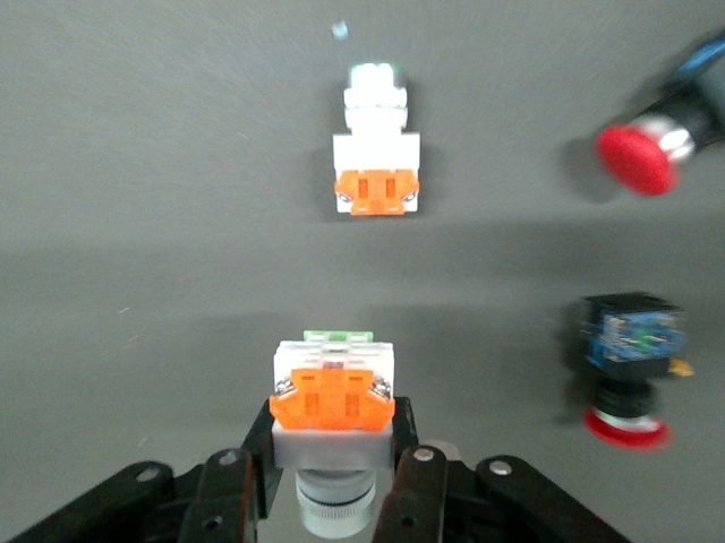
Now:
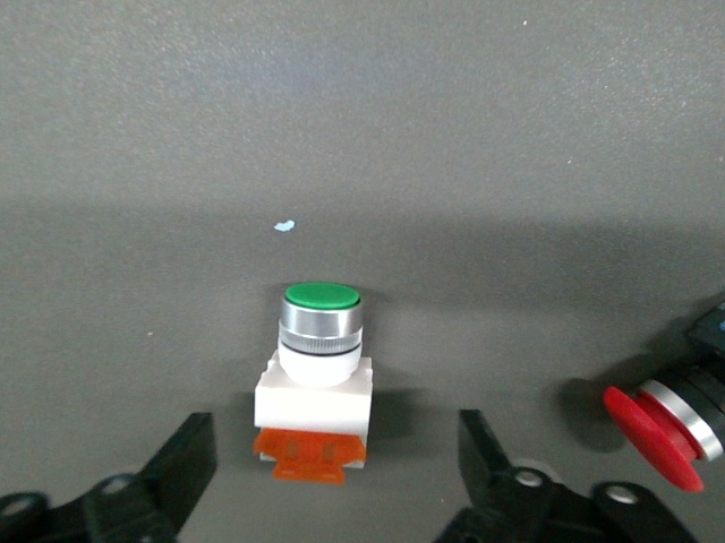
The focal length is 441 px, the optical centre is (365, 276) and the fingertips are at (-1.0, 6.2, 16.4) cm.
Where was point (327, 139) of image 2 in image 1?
out of view
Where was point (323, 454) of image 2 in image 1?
[386, 189]
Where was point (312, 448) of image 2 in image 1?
[378, 184]
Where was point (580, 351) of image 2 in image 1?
[578, 113]
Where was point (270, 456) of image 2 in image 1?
[347, 196]
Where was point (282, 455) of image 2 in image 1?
[356, 193]
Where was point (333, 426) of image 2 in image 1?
[392, 164]
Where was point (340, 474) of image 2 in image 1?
[401, 206]
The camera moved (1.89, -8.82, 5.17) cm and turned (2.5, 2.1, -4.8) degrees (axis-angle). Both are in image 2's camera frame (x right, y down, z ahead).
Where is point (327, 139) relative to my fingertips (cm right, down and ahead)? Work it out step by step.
In image 1: out of view, so can't triangulate
Depth by eye ≈ 14.6 cm
Right of the camera = (x - centre x) * depth / focal length = (327 - 365) * 14.6 / 441 = -1.3 cm
Down from the camera = (y - centre y) * depth / focal length = (139 - 276) * 14.6 / 441 = -4.5 cm
Offset = (right, down, depth) - fingertips = (-1.3, -4.5, 14.6) - (-1.0, 6.2, 16.4) = (-0.3, -10.7, -1.8) cm
If I closed now, would that point be between the fingertips? no
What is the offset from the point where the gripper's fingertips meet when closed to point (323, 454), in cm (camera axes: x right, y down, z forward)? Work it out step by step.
In image 1: (386, 189)
Lens distortion: small
With the camera's turn undone = (386, 189) rotated by (-2.5, -2.1, 4.8) degrees = (376, 210)
Disparity in y = 210 - 454 = -244 px
Pixels from centre = 210 - 276 = -66 px
Depth = (focal length * move down - pixels from centre * move ahead) / disparity = (441 * (-8.82) - (-66) * 5.17) / (-244) = (-3889.62 - (-341.22)) / (-244) = -3548.4 / (-244) = 14.5 cm
Right of the camera = (x - centre x) * depth / focal length = (323 - 365) * 14.5 / 441 = -1.4 cm
Down from the camera = (y - centre y) * depth / focal length = (454 - 276) * 14.5 / 441 = 5.9 cm
Offset = (right, down, depth) - fingertips = (-1.4, 5.9, 14.5) - (-1.0, 6.2, 16.4) = (-0.4, -0.3, -1.9) cm
If I closed now, would that point be between the fingertips? yes
